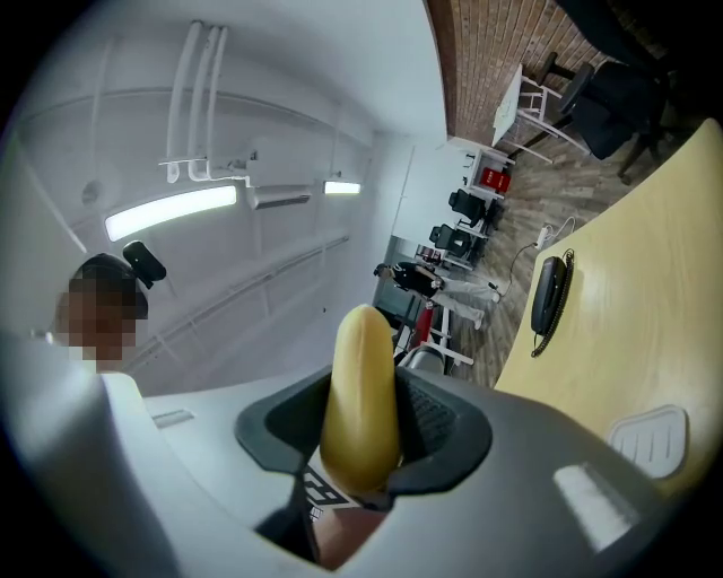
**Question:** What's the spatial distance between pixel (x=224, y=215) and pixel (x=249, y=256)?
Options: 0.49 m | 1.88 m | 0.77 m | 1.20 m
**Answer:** 0.77 m

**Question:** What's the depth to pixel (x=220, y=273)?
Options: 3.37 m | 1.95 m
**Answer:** 1.95 m

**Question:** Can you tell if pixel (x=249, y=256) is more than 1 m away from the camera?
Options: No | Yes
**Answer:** Yes

